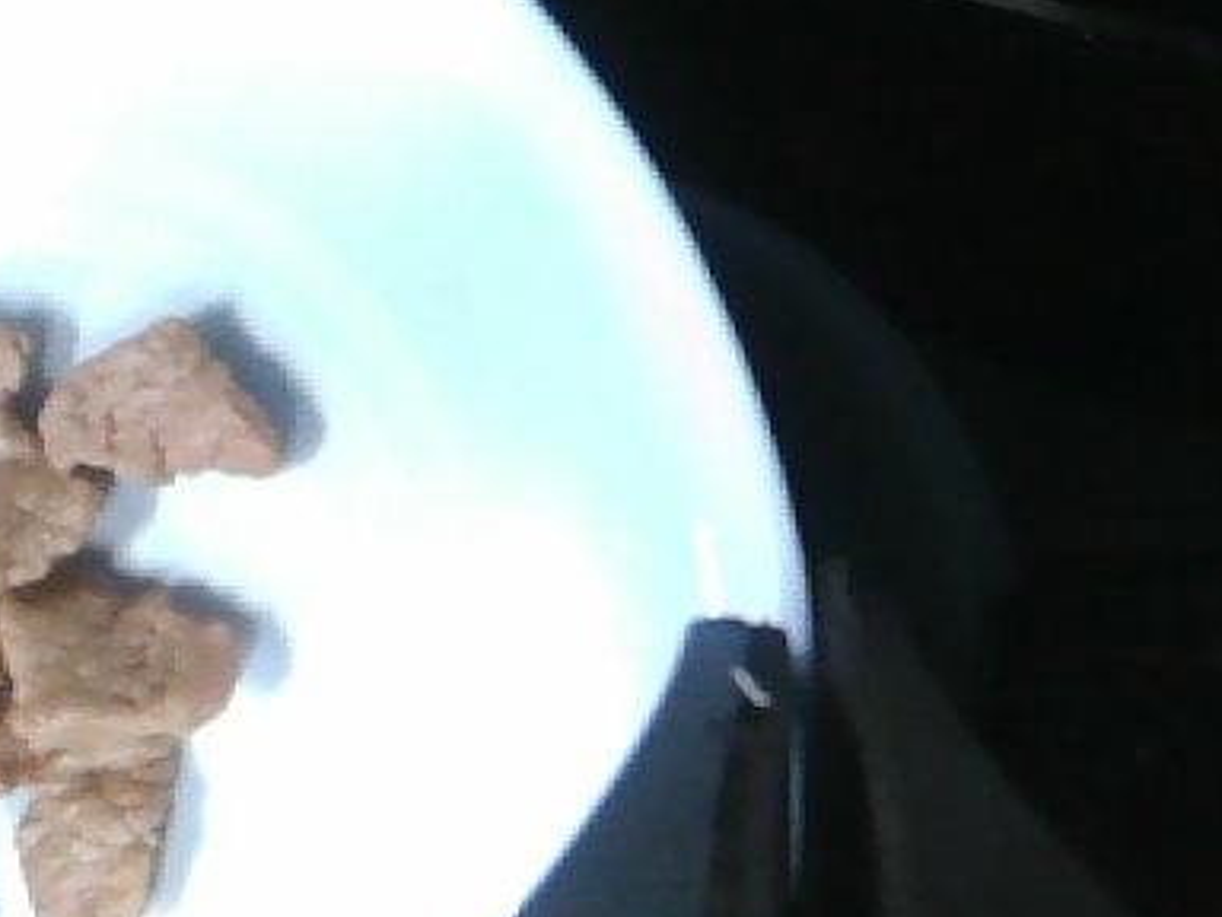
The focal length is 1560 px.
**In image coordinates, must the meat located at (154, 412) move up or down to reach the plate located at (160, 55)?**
up

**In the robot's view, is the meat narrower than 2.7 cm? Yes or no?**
yes

